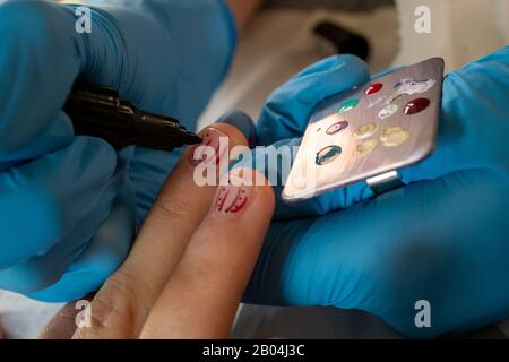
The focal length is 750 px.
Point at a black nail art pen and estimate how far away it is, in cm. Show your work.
Position in the image: (122, 120)
Endpoints: (66, 102), (198, 143)
Size in the image = sqrt((198 - 66)^2 + (143 - 102)^2) = 138 px
True size: about 4.0 cm
Distance from the camera = focal length * true size / size in the image = 750 * 4.0 / 138 = 21.7 cm
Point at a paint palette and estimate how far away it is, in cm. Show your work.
Position in the image: (369, 131)
Endpoints: (283, 190), (442, 78)
Size in the image = sqrt((442 - 283)^2 + (190 - 78)^2) = 194 px
True size: about 5.3 cm
Distance from the camera = focal length * true size / size in the image = 750 * 5.3 / 194 = 20.5 cm
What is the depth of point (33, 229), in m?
0.195
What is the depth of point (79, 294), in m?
0.235
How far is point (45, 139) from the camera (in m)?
0.201
